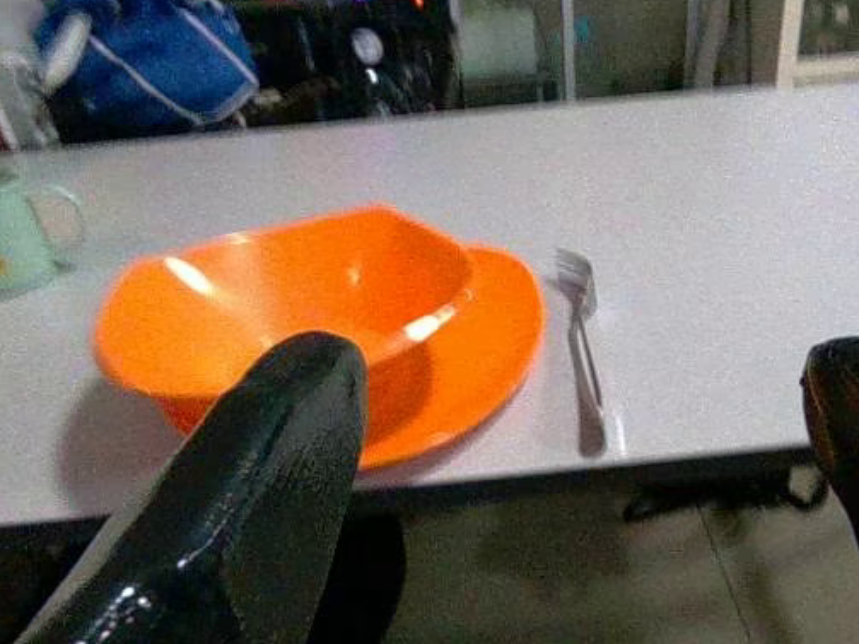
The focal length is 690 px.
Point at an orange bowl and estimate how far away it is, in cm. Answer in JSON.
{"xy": [371, 277], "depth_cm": 38.2}
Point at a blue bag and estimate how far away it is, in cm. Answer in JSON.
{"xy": [154, 58], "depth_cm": 92.6}
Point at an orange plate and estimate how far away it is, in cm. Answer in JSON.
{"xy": [439, 388], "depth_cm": 32.2}
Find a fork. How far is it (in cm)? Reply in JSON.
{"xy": [572, 265], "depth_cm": 42.8}
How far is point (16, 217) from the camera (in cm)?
47.9
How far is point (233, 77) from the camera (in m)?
0.95
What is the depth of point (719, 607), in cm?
95.1
